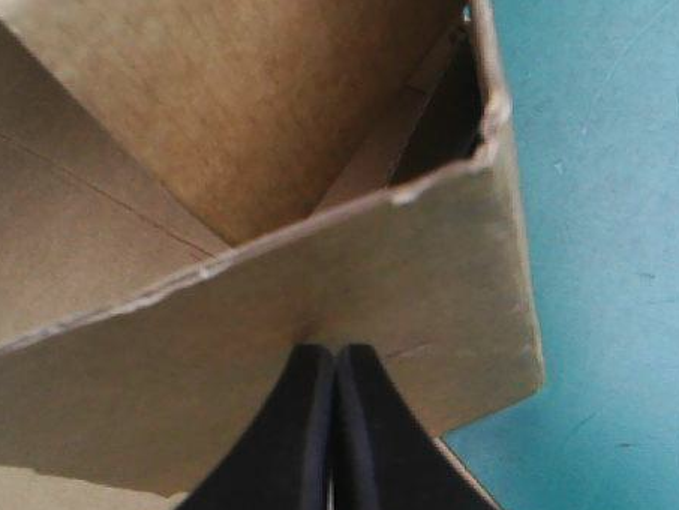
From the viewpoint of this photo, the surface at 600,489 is 9.6 inches away.
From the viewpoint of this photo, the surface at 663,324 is 9.8 inches away.
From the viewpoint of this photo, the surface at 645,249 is 10.1 inches away.
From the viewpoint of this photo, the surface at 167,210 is 12.8 inches away.
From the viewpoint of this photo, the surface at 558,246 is 10.4 inches away.
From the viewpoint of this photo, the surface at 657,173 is 10.2 inches away.
